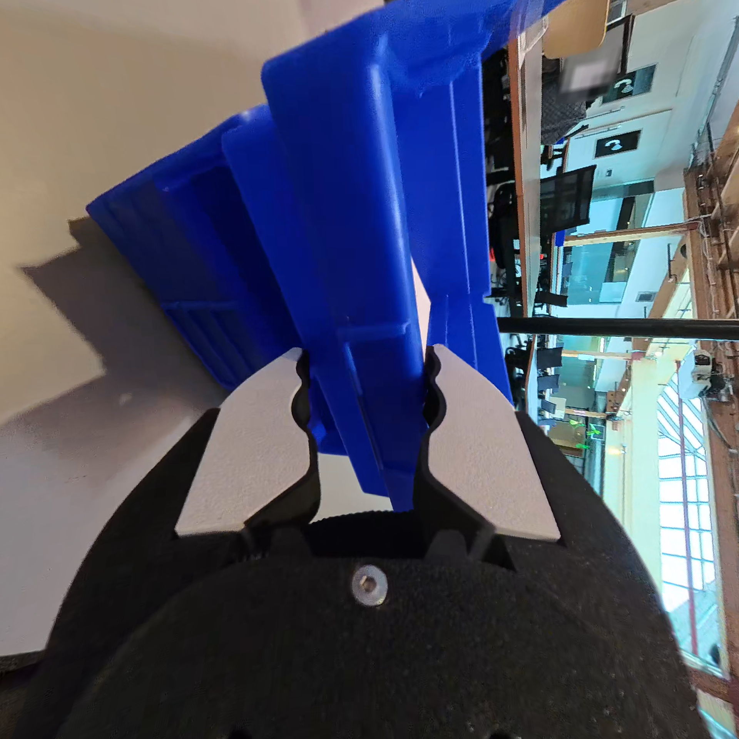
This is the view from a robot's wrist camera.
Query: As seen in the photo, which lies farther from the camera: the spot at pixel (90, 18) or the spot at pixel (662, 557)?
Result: The spot at pixel (662, 557).
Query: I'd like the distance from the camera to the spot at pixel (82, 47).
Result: 18.3 cm.
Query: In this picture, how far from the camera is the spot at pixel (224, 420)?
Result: 8.6 cm.
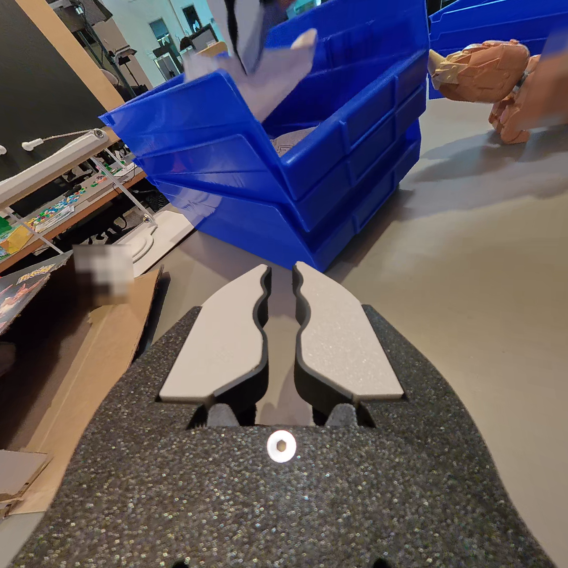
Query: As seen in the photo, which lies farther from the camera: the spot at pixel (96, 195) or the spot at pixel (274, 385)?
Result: The spot at pixel (96, 195).
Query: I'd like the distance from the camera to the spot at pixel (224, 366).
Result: 7.1 cm.
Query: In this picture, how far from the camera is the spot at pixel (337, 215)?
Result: 21.4 cm.
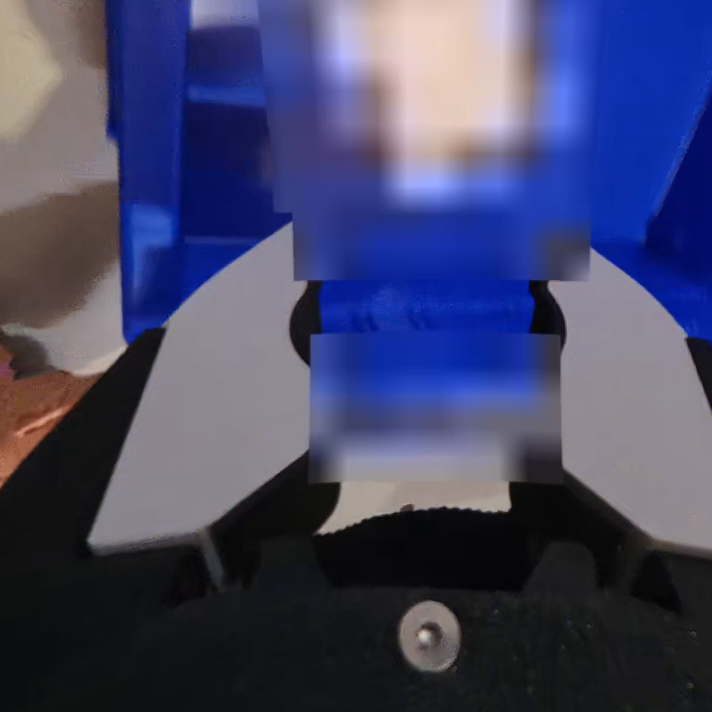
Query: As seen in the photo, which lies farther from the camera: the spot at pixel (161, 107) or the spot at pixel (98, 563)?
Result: The spot at pixel (161, 107).
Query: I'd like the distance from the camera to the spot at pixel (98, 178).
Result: 27.1 cm.
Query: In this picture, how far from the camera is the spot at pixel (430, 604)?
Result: 5.7 cm.
